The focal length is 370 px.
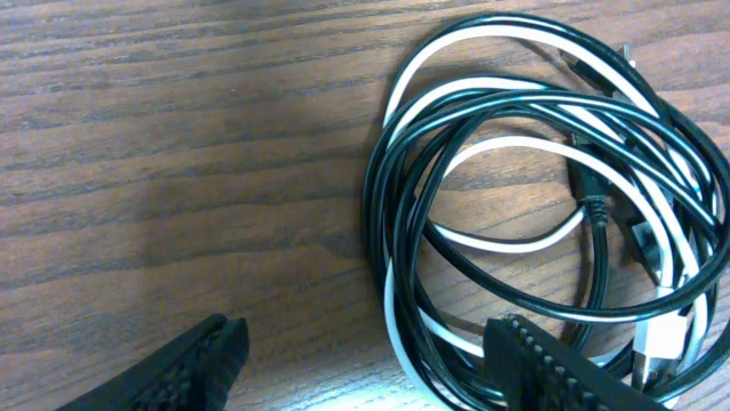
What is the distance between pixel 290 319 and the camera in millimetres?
118

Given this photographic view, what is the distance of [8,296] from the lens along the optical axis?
10.6 centimetres

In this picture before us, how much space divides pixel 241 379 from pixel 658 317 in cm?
13.1

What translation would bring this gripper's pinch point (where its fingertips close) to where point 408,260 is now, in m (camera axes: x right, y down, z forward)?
(0.013, -0.017, 0.018)

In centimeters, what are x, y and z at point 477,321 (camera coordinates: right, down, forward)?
(3.8, 4.0, 12.9)

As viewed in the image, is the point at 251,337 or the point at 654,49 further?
the point at 654,49

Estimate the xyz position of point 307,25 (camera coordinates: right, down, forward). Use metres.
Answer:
(-0.022, -0.065, 0.133)

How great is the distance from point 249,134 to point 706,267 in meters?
0.150

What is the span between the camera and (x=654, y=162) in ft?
0.399

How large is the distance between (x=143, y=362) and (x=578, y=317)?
111 millimetres

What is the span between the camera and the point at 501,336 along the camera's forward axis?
0.097 meters

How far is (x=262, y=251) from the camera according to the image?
120 mm

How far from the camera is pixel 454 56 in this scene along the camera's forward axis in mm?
142

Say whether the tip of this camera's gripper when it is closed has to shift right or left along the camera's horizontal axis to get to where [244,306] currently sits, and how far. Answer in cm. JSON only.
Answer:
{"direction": "left", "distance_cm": 3.8}

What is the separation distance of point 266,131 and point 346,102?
0.098 ft

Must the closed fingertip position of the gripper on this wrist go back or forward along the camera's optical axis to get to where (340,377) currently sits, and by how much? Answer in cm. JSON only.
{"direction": "forward", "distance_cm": 2.4}

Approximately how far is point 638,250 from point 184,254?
163mm

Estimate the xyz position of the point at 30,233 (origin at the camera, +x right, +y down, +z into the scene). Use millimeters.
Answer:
(-100, 8, 109)

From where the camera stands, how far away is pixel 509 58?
146mm

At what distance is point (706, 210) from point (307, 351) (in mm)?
133

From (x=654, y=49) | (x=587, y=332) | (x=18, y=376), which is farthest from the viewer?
(x=654, y=49)

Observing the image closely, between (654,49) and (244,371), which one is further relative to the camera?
(654,49)

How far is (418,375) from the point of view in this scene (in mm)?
109

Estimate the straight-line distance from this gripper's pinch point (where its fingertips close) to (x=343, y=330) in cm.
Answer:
2.7

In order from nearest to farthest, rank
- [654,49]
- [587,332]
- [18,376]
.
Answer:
[18,376]
[587,332]
[654,49]

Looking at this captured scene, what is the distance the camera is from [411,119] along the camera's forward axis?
0.403 ft

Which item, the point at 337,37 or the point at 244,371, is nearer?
the point at 244,371
